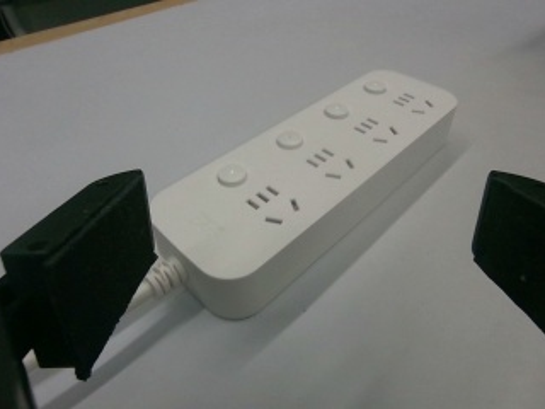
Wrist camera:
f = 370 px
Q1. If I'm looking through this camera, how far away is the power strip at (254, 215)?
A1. Around 169 millimeters.

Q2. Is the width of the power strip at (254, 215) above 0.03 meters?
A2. Yes

